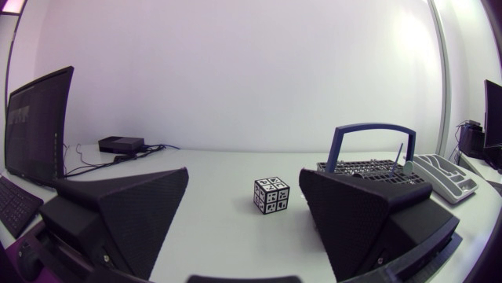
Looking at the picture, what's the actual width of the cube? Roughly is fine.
82 millimetres
